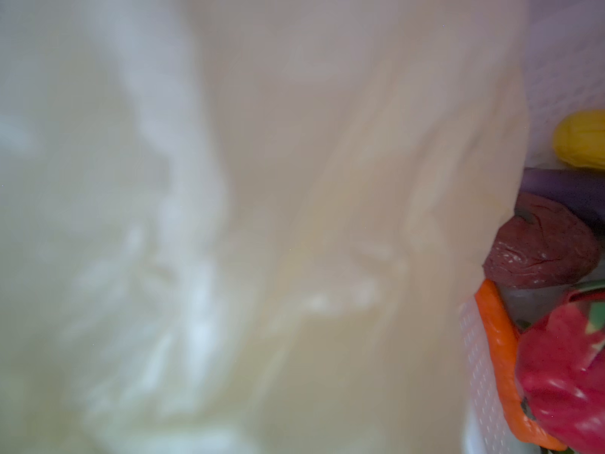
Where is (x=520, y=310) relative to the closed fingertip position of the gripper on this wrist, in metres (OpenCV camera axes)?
(0.189, 0.019, 0.122)

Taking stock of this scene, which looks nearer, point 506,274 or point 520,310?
point 506,274

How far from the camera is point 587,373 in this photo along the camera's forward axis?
0.129 m

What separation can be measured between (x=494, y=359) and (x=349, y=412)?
163 mm

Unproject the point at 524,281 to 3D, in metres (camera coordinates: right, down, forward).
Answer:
(0.158, 0.036, 0.175)

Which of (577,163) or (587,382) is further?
(577,163)

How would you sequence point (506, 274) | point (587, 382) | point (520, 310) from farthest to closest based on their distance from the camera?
point (520, 310) > point (506, 274) > point (587, 382)

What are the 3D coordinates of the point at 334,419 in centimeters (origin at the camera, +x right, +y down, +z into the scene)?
(0.8, 4.6, 6.4)

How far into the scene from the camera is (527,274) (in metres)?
0.172

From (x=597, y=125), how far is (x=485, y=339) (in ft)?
0.590

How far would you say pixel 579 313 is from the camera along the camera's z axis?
0.486ft

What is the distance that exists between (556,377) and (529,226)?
0.088m

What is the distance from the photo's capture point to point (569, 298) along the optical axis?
163 mm

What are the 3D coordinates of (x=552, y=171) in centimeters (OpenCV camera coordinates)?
(20.4, -4.2, 19.9)

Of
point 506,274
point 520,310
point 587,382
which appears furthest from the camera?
point 520,310

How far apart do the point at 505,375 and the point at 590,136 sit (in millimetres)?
186

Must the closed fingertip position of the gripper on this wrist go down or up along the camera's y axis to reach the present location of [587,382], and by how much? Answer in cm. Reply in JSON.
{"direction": "down", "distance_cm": 2.6}

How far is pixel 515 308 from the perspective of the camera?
21.8 centimetres

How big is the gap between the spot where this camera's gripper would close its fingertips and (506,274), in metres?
0.168

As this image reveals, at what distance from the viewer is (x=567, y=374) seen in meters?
0.133

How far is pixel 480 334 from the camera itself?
8.86 inches

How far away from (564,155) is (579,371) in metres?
0.157

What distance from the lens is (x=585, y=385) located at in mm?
129

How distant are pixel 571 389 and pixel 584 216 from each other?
0.119 metres

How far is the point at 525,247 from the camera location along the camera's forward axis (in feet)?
0.561
